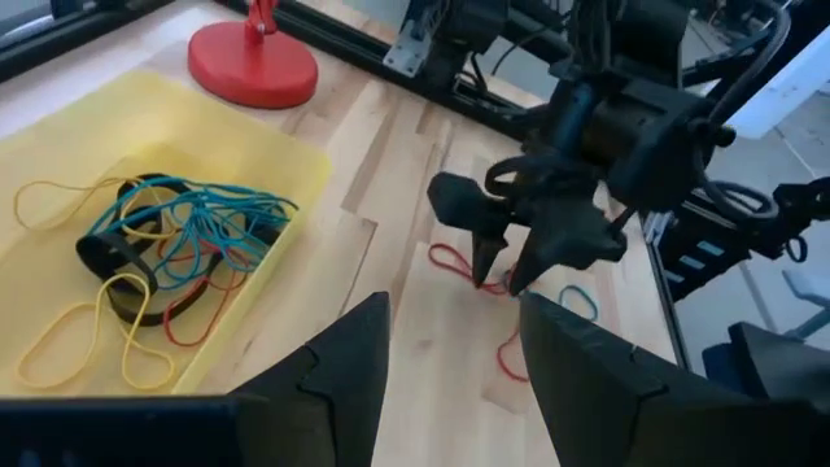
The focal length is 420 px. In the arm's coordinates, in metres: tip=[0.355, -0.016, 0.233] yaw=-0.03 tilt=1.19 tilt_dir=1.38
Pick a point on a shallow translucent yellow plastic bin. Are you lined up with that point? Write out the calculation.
Shallow translucent yellow plastic bin: pixel (145, 127)
Going straight down, the gripper lands: below the picture
Error right in the picture ≈ -0.207 m
Error up in the picture ≈ 0.282 m
Picture right, in the arm's axes = (cos(yaw), sin(yaw)) = (cos(-0.03), sin(-0.03)) = (1.000, -0.030)
Picture up, in the arm's axes = (-sin(yaw), cos(yaw)) = (0.030, 1.000)
Move = error right · picture right + error up · picture up = -0.207 · (1.000, -0.030) + 0.282 · (0.030, 1.000) = (-0.199, 0.288) m
Target = tip + move = (0.355, -0.016) + (-0.199, 0.288) = (0.156, 0.272) m
Length of the move = √((-0.199)² + 0.288²) = 0.350 m
Lined up (within 0.02 m)? 0.350 ≥ 0.02, so no
